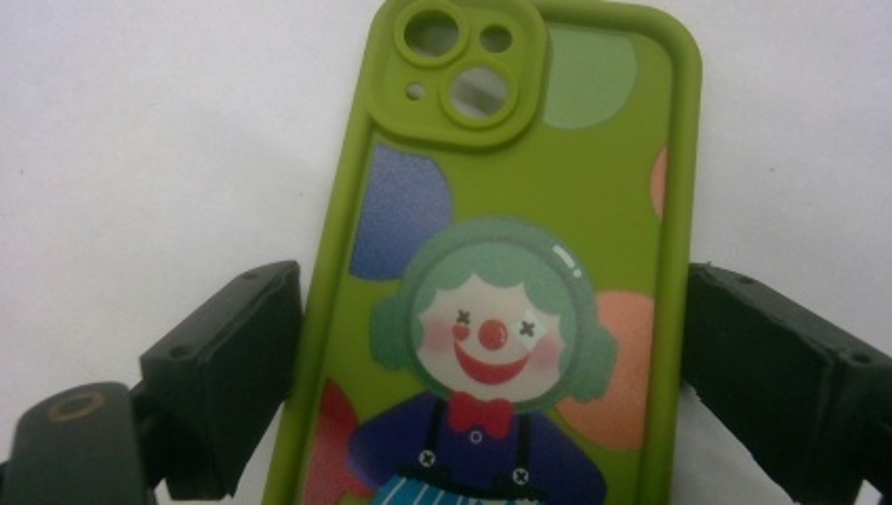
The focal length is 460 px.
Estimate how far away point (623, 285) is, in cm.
9.3
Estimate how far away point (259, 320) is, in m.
0.070
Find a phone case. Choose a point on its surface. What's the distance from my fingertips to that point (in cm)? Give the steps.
Where the fingertips would meet: at (481, 278), depth: about 11.2 cm
Phone case: at (487, 379), depth: about 9.1 cm
Ahead = object depth - fingertip depth = 9.1 - 11.2 = -2.1 cm
Right of the fingertips: about -0.1 cm
Down from the fingertips: about 1.9 cm
Straight-line distance = sqrt(ahead^2 + right^2 + down^2) = sqrt((-2.1)^2 + (-0.1)^2 + 1.9^2) = 2.8 cm
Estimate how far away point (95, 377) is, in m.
0.105
